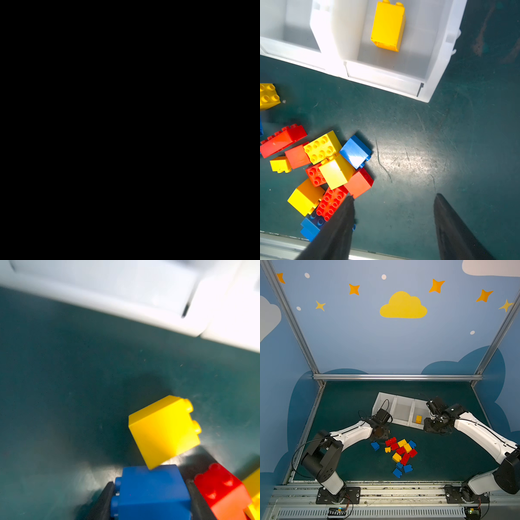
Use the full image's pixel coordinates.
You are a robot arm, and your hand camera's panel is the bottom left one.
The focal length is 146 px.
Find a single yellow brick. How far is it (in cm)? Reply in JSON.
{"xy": [164, 431], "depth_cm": 9.5}
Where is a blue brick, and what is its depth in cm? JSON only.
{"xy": [153, 482], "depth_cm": 8.6}
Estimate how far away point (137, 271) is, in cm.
7.0
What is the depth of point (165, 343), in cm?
11.6
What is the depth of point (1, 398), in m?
0.10
